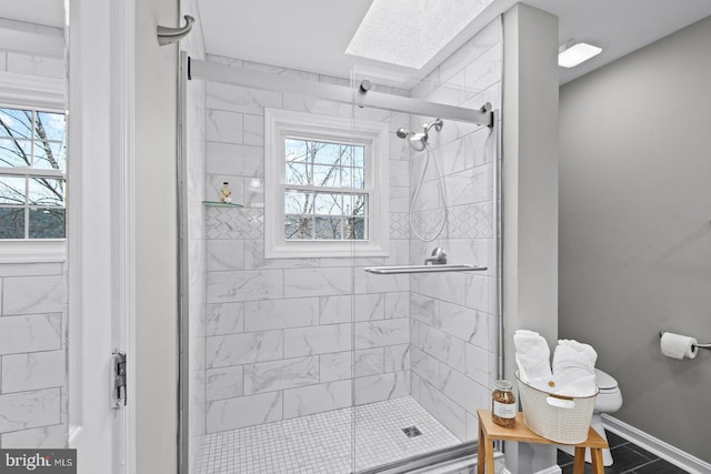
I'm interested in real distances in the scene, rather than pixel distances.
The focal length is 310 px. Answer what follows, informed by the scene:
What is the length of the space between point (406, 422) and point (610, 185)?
2.14 metres

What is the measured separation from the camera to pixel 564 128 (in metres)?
2.54

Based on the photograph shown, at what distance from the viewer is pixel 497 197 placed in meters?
1.77

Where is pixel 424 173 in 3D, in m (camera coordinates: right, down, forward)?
(0.37, -0.34, 1.68)

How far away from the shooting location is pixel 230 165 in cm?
216

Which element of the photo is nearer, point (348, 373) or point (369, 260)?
point (369, 260)

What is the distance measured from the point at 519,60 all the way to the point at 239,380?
2635mm

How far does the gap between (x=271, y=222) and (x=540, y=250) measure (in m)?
1.73

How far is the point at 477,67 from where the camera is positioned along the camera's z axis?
1.92 m

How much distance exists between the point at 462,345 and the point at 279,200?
156 centimetres

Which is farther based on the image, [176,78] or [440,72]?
[440,72]

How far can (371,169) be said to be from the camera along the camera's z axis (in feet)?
5.37

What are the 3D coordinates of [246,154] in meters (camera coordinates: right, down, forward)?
(-0.77, -0.58, 2.20)

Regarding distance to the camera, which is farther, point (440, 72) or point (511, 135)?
point (440, 72)

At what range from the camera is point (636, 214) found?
2094 mm

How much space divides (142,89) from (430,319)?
1.56 meters

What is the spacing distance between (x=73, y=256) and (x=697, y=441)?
2.94 m

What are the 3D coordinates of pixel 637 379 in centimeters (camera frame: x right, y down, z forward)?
(187, 94, 207)

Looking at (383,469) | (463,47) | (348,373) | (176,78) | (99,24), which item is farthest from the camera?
(348,373)

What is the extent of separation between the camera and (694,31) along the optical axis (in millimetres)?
1836

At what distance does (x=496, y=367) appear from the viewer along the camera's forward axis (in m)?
1.75

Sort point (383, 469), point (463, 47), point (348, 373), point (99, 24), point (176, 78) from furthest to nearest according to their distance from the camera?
point (348, 373)
point (463, 47)
point (383, 469)
point (176, 78)
point (99, 24)

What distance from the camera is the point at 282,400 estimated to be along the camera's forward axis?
227 cm
